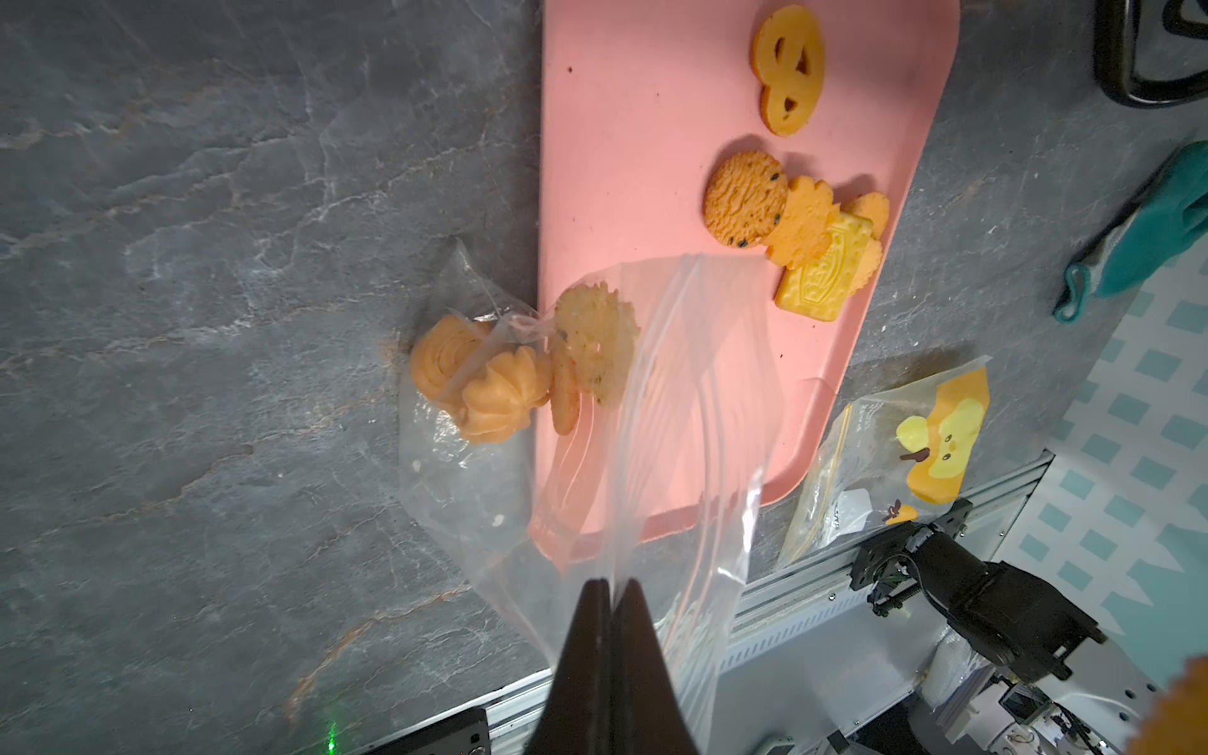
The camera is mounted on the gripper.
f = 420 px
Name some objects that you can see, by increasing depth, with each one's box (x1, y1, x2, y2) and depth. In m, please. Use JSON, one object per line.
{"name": "yellow wrapped snack", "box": [461, 346, 552, 444], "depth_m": 0.158}
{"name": "yellow wrapped snack", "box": [409, 314, 491, 401], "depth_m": 0.169}
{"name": "pink tray", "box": [539, 0, 959, 503], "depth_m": 0.177}
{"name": "pretzel shaped cookie", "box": [752, 5, 825, 137], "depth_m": 0.186}
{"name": "round brown cookie", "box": [703, 151, 788, 248], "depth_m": 0.202}
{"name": "yellow wrapped snack", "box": [775, 212, 873, 322], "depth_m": 0.241}

